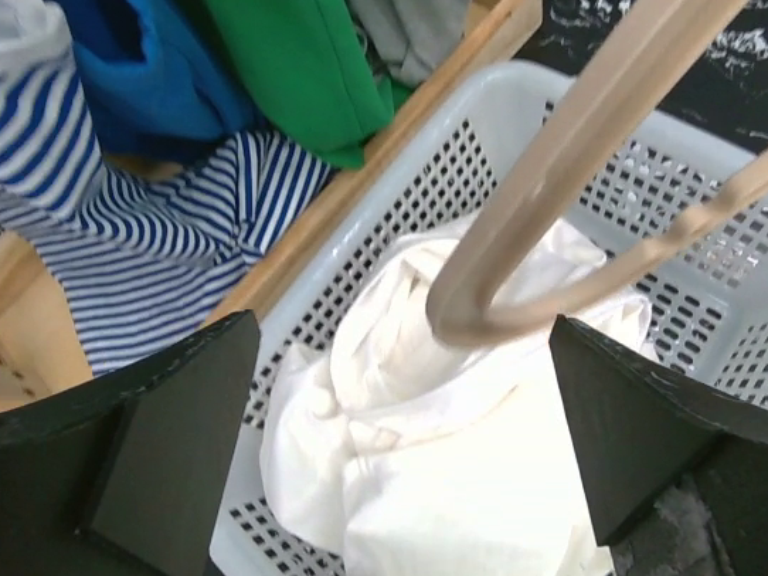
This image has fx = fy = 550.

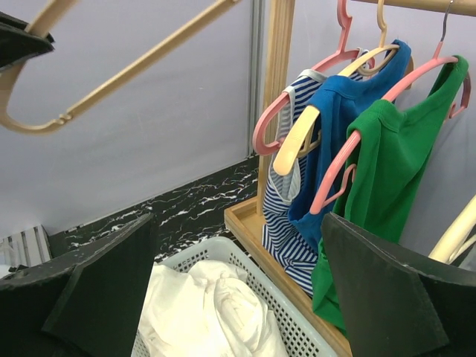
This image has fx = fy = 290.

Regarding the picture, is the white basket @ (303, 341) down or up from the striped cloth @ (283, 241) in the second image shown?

down

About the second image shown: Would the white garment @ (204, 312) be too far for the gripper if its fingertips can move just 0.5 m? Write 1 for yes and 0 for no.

0

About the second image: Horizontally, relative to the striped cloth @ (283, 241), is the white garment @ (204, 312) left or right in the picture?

left

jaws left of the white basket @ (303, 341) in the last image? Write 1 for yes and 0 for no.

1

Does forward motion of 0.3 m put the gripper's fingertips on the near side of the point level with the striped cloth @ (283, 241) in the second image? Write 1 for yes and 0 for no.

0

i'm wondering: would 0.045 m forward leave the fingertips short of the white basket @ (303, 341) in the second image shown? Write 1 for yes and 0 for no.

0

